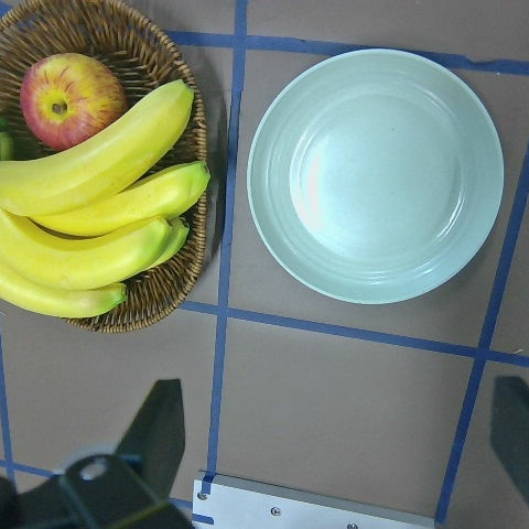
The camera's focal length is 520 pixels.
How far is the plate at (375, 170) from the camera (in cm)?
39.8
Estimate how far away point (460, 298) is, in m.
0.442
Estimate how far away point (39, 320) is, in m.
0.520
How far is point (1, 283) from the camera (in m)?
0.423
